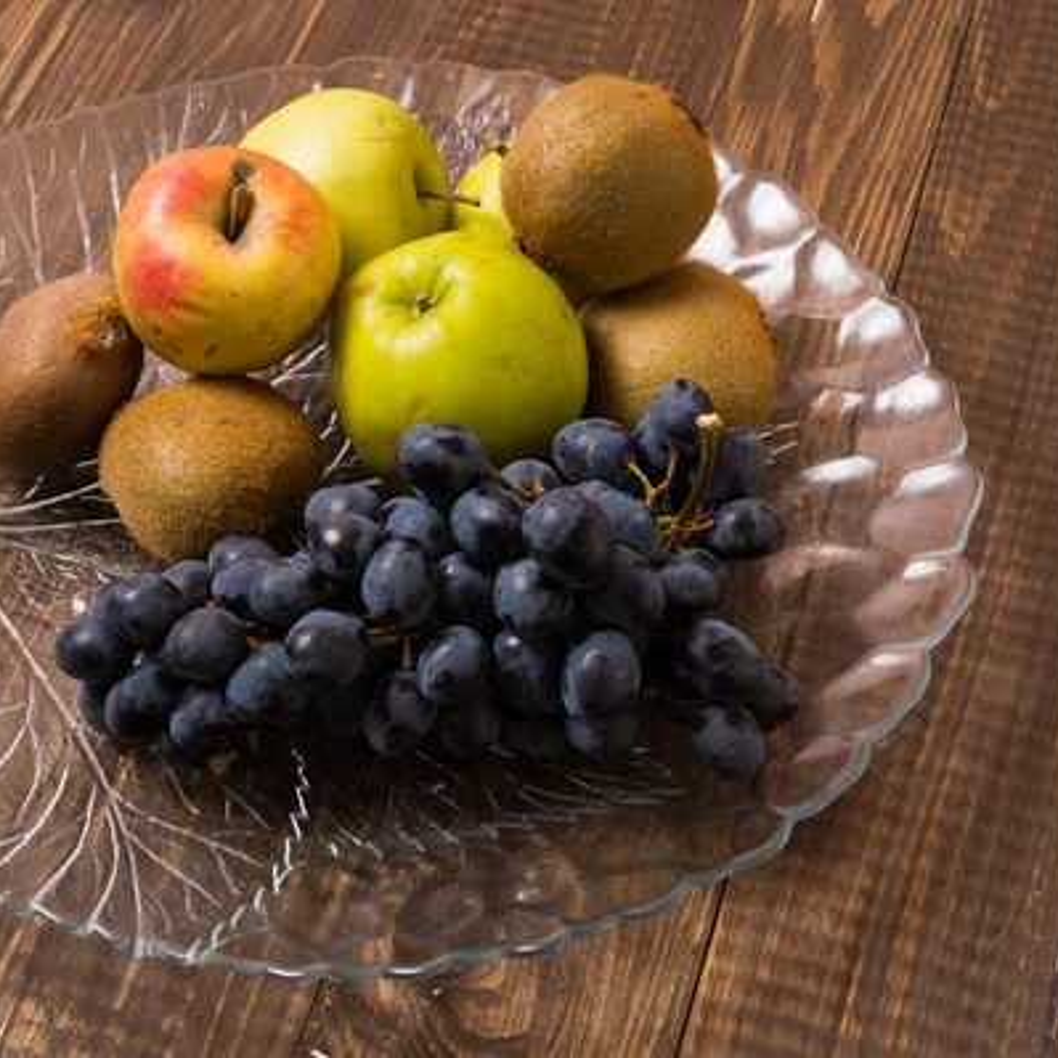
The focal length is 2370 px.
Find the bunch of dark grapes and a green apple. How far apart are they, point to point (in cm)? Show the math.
Bunch of dark grapes: at (465, 608), depth: about 57.9 cm
Green apple: at (454, 348), depth: about 63.7 cm
Difference in the image plane: about 6.8 cm
Depth difference = 63.7 - 57.9 = 5.8 cm
Straight-line distance = sqrt(difference in the image plane^2 + depth difference^2) = sqrt(6.8^2 + 5.8^2) = 8.9 cm
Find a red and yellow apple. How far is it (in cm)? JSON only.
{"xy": [224, 258], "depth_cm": 63.7}
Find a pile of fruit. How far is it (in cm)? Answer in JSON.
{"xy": [436, 433], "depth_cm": 58.8}
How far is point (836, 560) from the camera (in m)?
0.647
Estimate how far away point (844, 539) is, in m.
0.652
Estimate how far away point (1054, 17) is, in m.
0.853
